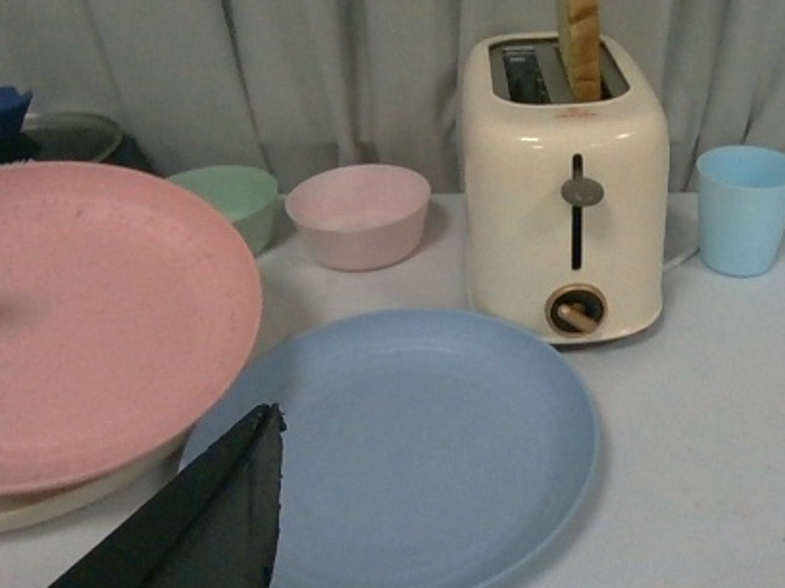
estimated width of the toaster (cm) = 12.6
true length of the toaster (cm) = 18.2
